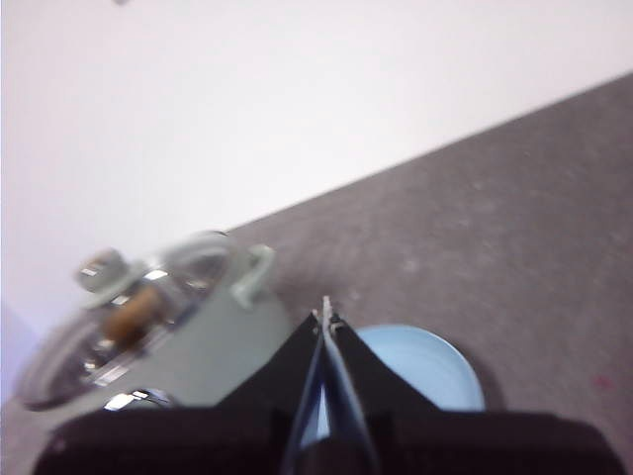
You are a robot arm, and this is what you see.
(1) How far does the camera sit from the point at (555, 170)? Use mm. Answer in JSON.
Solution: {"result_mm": 532}
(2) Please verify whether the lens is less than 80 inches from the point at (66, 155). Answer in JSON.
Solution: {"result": true}
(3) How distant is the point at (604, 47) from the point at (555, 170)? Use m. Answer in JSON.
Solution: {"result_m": 0.26}
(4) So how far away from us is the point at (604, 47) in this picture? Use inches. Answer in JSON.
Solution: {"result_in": 25}
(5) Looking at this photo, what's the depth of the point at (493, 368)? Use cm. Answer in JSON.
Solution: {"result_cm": 34}
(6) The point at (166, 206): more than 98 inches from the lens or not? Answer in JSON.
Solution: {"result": false}
